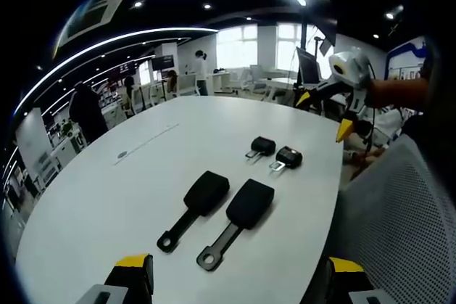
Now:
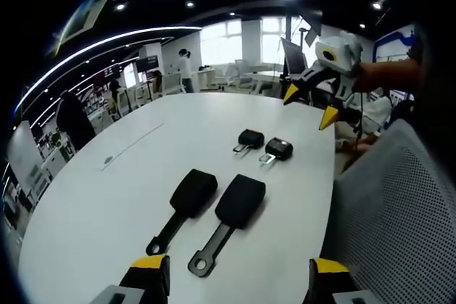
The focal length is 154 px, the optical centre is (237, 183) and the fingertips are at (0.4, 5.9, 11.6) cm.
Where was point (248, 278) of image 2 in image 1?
[252, 275]
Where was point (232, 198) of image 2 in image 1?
[242, 200]
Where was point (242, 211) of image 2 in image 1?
[251, 213]
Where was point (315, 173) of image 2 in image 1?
[322, 182]
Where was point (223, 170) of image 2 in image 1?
[235, 173]
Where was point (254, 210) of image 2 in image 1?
[262, 213]
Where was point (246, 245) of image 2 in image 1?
[253, 245]
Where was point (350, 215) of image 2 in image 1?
[352, 223]
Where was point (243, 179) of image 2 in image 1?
[254, 184]
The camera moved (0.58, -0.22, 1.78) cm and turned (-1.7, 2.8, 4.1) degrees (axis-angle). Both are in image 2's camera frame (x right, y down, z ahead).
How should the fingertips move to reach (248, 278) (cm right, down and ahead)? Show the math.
Match in image 1: (252, 275)
Lens distortion: too large to triangulate
Depth ~ 16.6 cm
Right of the camera ~ 1.3 cm
Down from the camera ~ 11.9 cm
From the fingertips = (right, down, depth) - fingertips = (1.3, 11.9, 16.6) - (0.4, 5.9, 11.6) = (0.9, 6.0, 5.0) cm
Between the fingers? no
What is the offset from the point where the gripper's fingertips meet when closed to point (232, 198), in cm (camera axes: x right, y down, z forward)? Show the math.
Match in image 1: (242, 200)
Lens distortion: small
With the camera's turn undone = (242, 200) rotated by (1.7, -2.8, -4.1) degrees = (236, 195)
Disparity in x = 236 - 232 = 4 px, too small to triangulate
Depth ~ 21.6 cm
Right of the camera = (x - centre x) * depth / focal length = (232 - 237) * 21.6 / 154 = -0.7 cm
Down from the camera = (y - centre y) * depth / focal length = (198 - 183) * 21.6 / 154 = 2.1 cm
From the fingertips = (right, down, depth) - fingertips = (-0.7, 2.1, 21.6) - (0.4, 5.9, 11.6) = (-1.1, -3.8, 10.0) cm
Between the fingers? no
